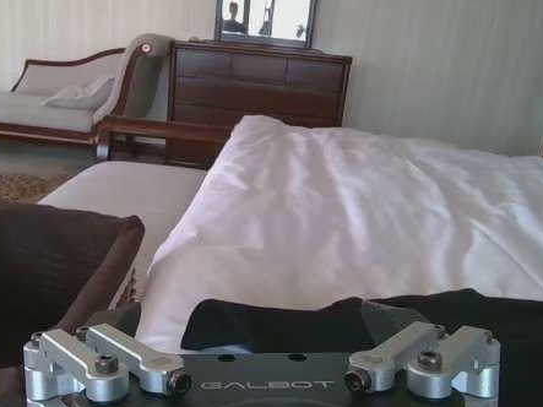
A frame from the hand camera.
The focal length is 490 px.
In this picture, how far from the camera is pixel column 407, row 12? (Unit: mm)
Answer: 3295 millimeters
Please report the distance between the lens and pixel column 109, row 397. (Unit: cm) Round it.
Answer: 12 centimeters
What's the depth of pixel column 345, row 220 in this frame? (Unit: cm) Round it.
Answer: 78 centimeters
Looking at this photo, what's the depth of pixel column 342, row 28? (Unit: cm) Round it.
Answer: 331 centimeters
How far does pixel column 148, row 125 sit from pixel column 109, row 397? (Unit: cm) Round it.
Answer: 161 centimeters
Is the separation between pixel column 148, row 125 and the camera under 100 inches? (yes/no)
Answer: yes
